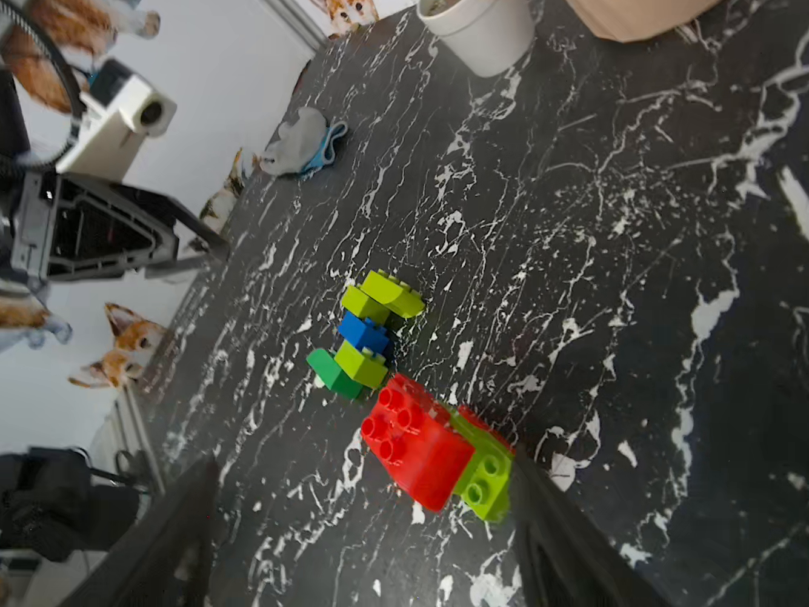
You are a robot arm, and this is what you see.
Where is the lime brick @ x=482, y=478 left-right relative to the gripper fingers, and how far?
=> right 6.0 cm
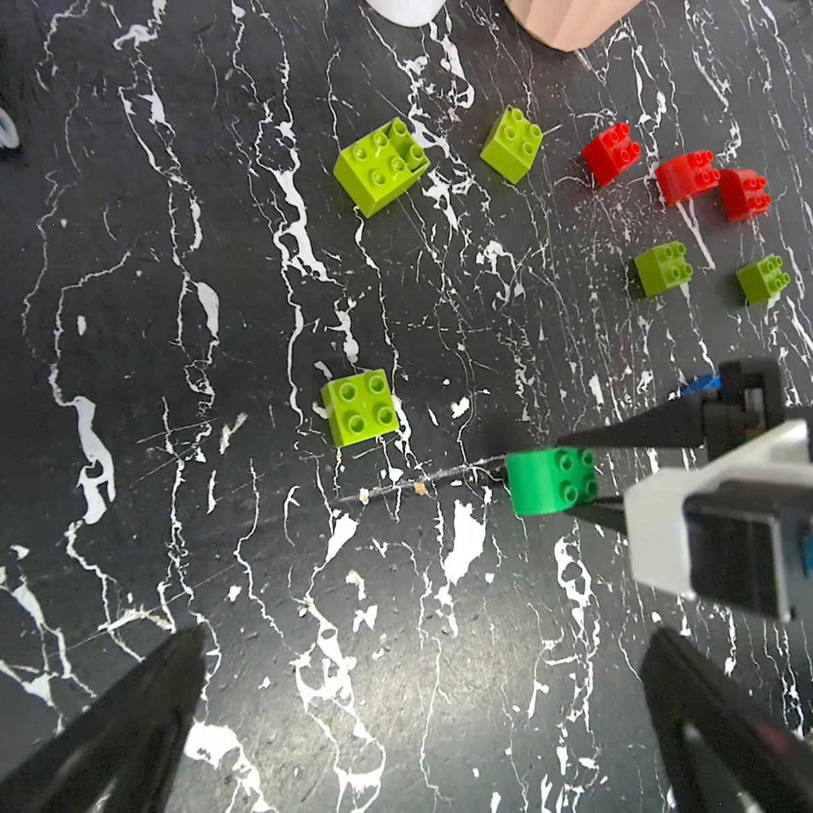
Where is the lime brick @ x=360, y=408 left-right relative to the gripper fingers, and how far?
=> left 3.4 cm
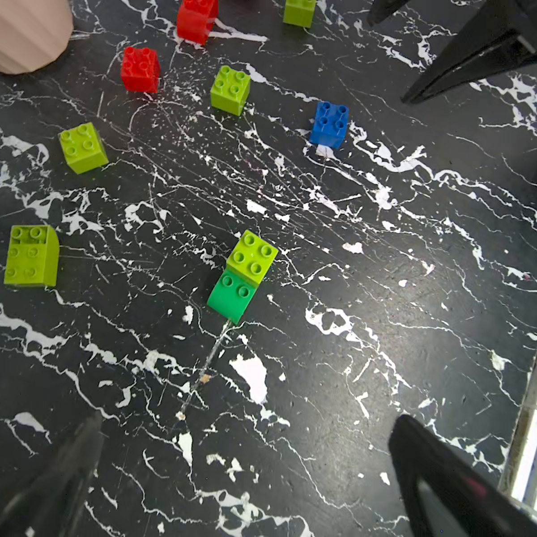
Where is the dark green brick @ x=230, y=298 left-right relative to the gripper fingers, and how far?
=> left 1.5 cm
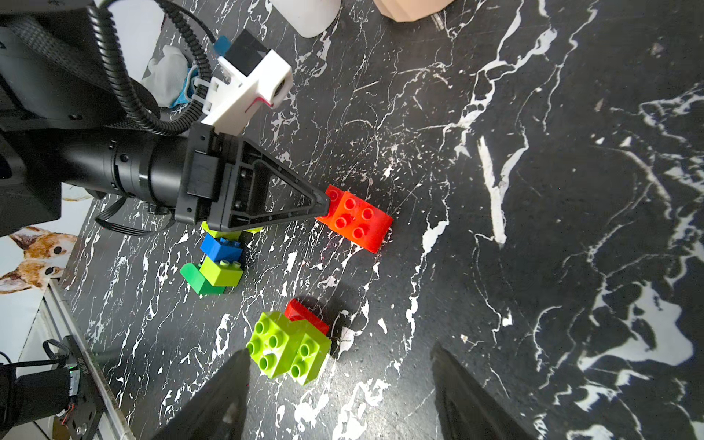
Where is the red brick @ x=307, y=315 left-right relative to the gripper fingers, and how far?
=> left 3.3 cm
